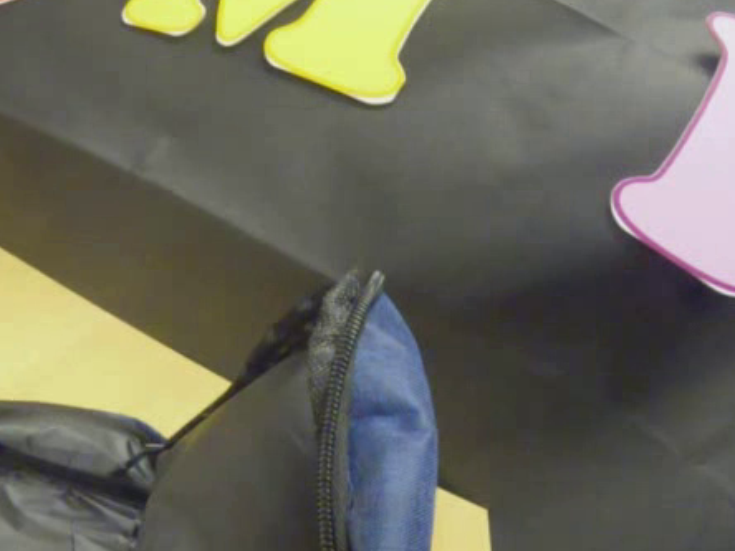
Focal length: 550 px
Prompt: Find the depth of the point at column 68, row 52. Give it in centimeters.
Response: 55.4

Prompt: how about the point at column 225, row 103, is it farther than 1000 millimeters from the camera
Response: No.

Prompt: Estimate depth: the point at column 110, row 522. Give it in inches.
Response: 11.3

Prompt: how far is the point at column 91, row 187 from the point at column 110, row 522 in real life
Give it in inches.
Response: 16.7

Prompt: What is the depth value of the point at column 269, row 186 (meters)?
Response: 0.516

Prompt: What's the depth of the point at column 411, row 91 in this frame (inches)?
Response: 18.9

